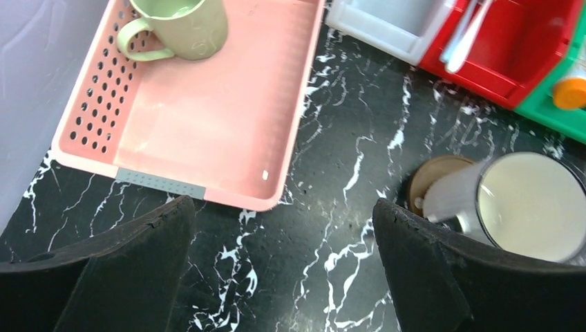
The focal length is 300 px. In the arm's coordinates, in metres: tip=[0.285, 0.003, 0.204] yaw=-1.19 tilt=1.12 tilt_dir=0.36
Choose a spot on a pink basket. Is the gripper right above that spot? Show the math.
Pink basket: at (177, 126)
Going straight down, the gripper lands at: (280, 225)
Offset right in the picture ≈ -0.121 m
Offset up in the picture ≈ 0.114 m
Picture right, in the arm's axes = (cos(yaw), sin(yaw)) = (cos(-1.19), sin(-1.19)) = (0.372, -0.928)
Picture up, in the arm's axes = (-sin(yaw), cos(yaw)) = (0.928, 0.372)
Move = offset right * picture right + offset up * picture up = -0.121 * (0.372, -0.928) + 0.114 * (0.928, 0.372) = (0.061, 0.155) m
Target = tip + move = (0.285, 0.003) + (0.061, 0.155) = (0.346, 0.158) m
Distance to move = sqrt(0.061^2 + 0.155^2) = 0.167 m
Lined up (within 0.02 m)? 0.167 >= 0.02, so no
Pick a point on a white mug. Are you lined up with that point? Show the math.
White mug: at (509, 200)
Going straight down, the gripper lands at: (280, 225)
Offset right in the picture ≈ 0.171 m
Offset up in the picture ≈ 0.010 m
Picture right, in the arm's axes = (cos(yaw), sin(yaw)) = (cos(-1.19), sin(-1.19)) = (0.372, -0.928)
Picture up, in the arm's axes = (-sin(yaw), cos(yaw)) = (0.928, 0.372)
Move = offset right * picture right + offset up * picture up = 0.171 * (0.372, -0.928) + 0.010 * (0.928, 0.372) = (0.073, -0.155) m
Target = tip + move = (0.285, 0.003) + (0.073, -0.155) = (0.358, -0.152) m
Distance to move = sqrt(0.073^2 + (-0.155)^2) = 0.171 m
Lined up (within 0.02 m)? 0.171 >= 0.02, so no
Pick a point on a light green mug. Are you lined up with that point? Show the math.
Light green mug: at (188, 22)
Going straight down, the gripper lands at: (280, 225)
Offset right in the picture ≈ -0.093 m
Offset up in the picture ≈ 0.195 m
Picture right, in the arm's axes = (cos(yaw), sin(yaw)) = (cos(-1.19), sin(-1.19)) = (0.372, -0.928)
Picture up, in the arm's axes = (-sin(yaw), cos(yaw)) = (0.928, 0.372)
Move = offset right * picture right + offset up * picture up = -0.093 * (0.372, -0.928) + 0.195 * (0.928, 0.372) = (0.146, 0.159) m
Target = tip + move = (0.285, 0.003) + (0.146, 0.159) = (0.431, 0.162) m
Distance to move = sqrt(0.146^2 + 0.159^2) = 0.216 m
Lined up (within 0.02 m)? 0.216 >= 0.02, so no
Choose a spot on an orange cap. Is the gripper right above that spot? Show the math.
Orange cap: at (568, 89)
Going straight down, the gripper lands at: (280, 225)
Offset right in the picture ≈ 0.290 m
Offset up in the picture ≈ 0.129 m
Picture right, in the arm's axes = (cos(yaw), sin(yaw)) = (cos(-1.19), sin(-1.19)) = (0.372, -0.928)
Picture up, in the arm's axes = (-sin(yaw), cos(yaw)) = (0.928, 0.372)
Move = offset right * picture right + offset up * picture up = 0.290 * (0.372, -0.928) + 0.129 * (0.928, 0.372) = (0.228, -0.221) m
Target = tip + move = (0.285, 0.003) + (0.228, -0.221) = (0.513, -0.218) m
Distance to move = sqrt(0.228^2 + (-0.221)^2) = 0.318 m
Lined up (within 0.02 m)? 0.318 >= 0.02, so no
